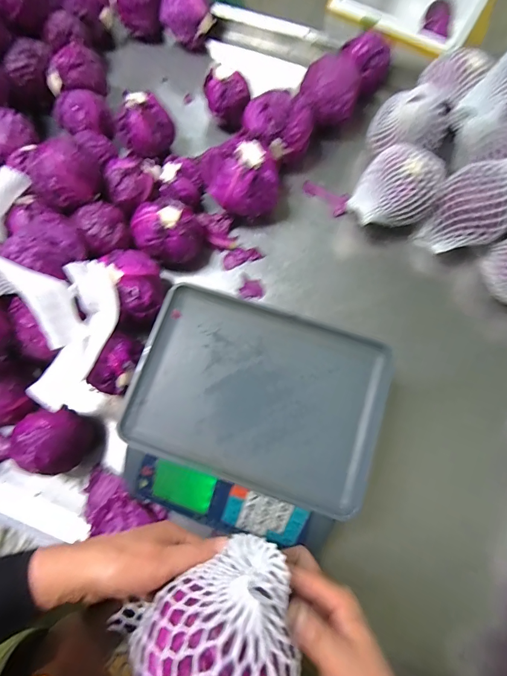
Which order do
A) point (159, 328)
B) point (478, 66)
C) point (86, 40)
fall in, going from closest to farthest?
point (159, 328) < point (478, 66) < point (86, 40)

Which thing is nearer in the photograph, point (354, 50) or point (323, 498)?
point (323, 498)

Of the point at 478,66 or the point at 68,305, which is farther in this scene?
the point at 478,66

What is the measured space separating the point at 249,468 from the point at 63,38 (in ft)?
2.901

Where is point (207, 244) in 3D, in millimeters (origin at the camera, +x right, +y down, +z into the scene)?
(-91, -183, 675)

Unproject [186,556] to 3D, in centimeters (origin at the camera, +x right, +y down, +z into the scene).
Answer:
(-6.0, 19.7, 31.0)

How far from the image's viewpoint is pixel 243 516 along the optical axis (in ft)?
1.636

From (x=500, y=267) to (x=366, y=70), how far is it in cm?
45.5

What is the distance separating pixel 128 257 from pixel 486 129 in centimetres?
65.3

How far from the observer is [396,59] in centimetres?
108.2

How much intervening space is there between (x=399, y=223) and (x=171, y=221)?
41.4 cm

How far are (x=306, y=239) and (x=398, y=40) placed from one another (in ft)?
2.945

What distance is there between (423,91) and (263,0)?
80.22 inches

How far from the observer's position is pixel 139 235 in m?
0.593

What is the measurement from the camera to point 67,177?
0.537 m

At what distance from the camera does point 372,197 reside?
23.49 inches

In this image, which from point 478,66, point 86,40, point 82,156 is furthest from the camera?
point 86,40

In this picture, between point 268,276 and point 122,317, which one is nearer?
point 122,317

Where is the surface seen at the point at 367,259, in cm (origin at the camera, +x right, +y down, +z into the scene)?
(21.7, -14.9, 65.2)

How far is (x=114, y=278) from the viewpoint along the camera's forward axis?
1.724 feet

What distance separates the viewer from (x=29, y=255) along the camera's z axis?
496 millimetres

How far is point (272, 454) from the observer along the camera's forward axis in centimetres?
45.4

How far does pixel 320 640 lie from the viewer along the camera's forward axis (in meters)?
0.258
